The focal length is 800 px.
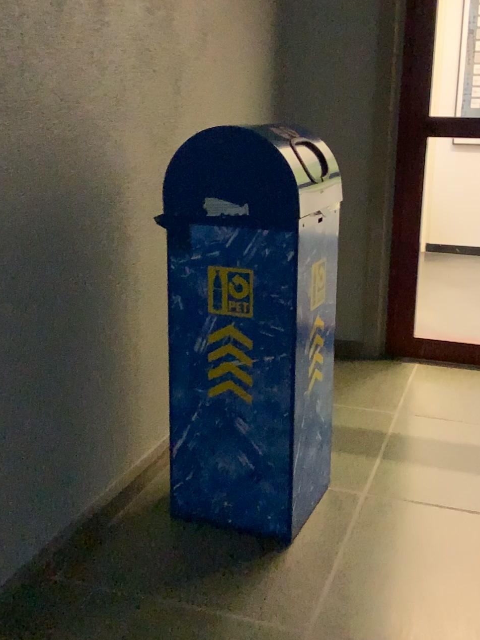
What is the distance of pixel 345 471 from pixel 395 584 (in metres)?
0.61

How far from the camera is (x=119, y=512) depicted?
2.29 m

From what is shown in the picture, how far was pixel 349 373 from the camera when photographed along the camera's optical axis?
3.49 m

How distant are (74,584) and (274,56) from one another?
240 centimetres

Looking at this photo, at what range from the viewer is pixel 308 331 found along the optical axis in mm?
2214

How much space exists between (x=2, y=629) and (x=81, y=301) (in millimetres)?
789

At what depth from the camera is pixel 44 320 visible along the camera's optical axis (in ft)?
6.33

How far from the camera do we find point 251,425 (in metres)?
2.11

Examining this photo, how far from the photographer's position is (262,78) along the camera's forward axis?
3.36 meters

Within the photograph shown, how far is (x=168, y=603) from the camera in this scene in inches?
75.3

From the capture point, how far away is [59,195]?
1925mm

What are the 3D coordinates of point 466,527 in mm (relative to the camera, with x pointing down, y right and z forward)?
(579, 633, 2243)

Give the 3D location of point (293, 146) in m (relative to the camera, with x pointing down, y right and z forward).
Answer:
(-0.44, 0.14, 2.03)

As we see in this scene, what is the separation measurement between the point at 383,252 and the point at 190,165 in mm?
1762

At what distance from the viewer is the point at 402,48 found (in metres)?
3.35

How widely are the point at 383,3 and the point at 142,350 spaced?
6.33ft

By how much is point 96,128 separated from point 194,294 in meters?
0.50

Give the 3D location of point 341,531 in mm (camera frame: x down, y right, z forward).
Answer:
(580, 281, 2223)
